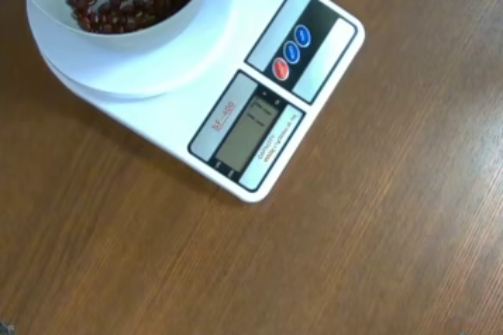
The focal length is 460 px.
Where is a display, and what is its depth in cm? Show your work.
Pixel: (257, 118)
Endpoints: (227, 165), (267, 102)
Span in the image = sqrt((267 - 227)**2 + (165 - 102)**2) = 75 px
Actual span ~ 5.2 cm
Distance from the camera = focal length * actual span / span in the image = 460 * 5.2 / 75 = 31.9 cm
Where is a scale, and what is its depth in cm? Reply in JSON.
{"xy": [223, 95], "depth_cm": 31.3}
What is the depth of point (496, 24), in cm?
34.0
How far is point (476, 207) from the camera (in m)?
0.321
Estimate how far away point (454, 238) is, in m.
0.319
